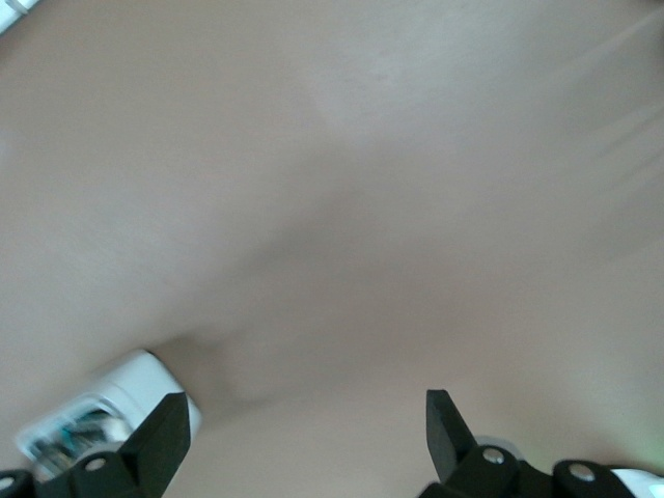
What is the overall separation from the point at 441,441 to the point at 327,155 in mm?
409

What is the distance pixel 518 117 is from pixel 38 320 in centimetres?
71.3

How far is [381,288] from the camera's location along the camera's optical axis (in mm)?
545

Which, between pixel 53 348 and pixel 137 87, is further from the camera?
pixel 53 348

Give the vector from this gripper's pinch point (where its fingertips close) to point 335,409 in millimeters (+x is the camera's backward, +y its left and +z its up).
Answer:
(-447, -12, -183)

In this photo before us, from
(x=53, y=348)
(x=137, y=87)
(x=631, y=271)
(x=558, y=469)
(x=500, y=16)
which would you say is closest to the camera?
(x=558, y=469)

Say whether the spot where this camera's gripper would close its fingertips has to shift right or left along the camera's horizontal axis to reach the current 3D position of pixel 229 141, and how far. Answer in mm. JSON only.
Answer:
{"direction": "left", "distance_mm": 118}

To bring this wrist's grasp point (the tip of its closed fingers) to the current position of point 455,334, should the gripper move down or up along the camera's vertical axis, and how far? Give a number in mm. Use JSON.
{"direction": "down", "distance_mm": 57}

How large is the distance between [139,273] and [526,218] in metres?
0.521

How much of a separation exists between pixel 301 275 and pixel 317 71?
0.256m

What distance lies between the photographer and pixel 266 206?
0.517 m

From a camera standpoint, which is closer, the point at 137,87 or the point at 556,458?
the point at 137,87

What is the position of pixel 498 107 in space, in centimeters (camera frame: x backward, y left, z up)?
(-46.3, -19.0, 16.6)

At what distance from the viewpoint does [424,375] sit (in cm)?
58.2

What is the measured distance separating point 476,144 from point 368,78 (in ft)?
0.491

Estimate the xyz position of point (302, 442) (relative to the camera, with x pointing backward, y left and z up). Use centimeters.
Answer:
(-63.5, 5.1, -30.5)

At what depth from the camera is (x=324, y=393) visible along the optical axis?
60.4cm

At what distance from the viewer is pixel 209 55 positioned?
461 mm

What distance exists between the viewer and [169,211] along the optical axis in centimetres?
52.6

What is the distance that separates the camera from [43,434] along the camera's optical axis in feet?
1.642

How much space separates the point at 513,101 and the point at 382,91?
151mm

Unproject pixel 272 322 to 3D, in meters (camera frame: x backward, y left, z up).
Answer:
(-0.569, 0.088, -0.101)

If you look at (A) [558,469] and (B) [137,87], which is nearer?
(A) [558,469]

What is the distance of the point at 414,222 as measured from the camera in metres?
0.513

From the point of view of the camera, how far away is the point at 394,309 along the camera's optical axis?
0.553 m

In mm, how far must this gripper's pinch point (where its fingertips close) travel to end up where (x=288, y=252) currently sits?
379

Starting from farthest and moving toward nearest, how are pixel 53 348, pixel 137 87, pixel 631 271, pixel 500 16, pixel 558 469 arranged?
pixel 53 348
pixel 631 271
pixel 137 87
pixel 500 16
pixel 558 469
